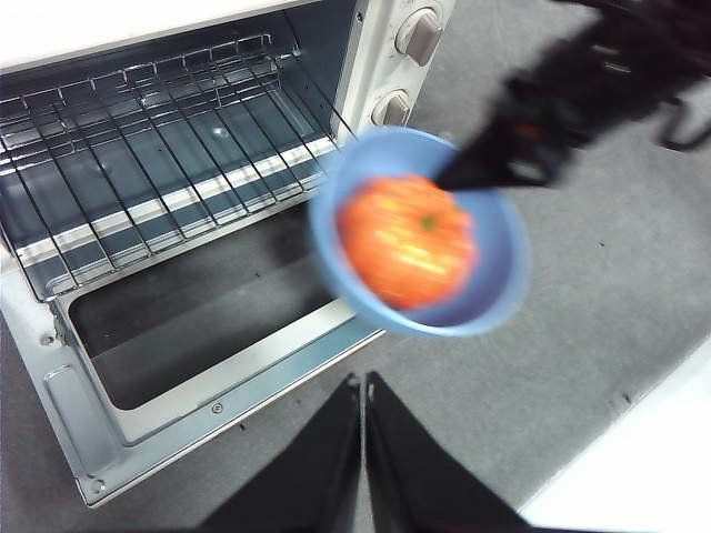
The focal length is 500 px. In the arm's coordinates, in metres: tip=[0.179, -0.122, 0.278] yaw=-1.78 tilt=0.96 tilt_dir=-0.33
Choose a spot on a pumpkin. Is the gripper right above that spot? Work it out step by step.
Pumpkin: pixel (410, 243)
Spot straight below the gripper: (299, 525)
Offset right in the picture ≈ 0.046 m
Offset up in the picture ≈ 0.129 m
Picture right, in the arm's axes = (cos(yaw), sin(yaw)) = (cos(-1.78), sin(-1.78)) = (-0.208, -0.978)
Picture up, in the arm's axes = (-sin(yaw), cos(yaw)) = (0.978, -0.208)
Move = offset right * picture right + offset up * picture up = 0.046 * (-0.208, -0.978) + 0.129 * (0.978, -0.208) = (0.117, -0.072) m
New position = tip + move = (0.179, -0.122) + (0.117, -0.072) = (0.296, -0.194) m
Length of the move = sqrt(0.117^2 + (-0.072)^2) = 0.137 m
Lined up (within 0.02 m)? 0.137 >= 0.02, so no
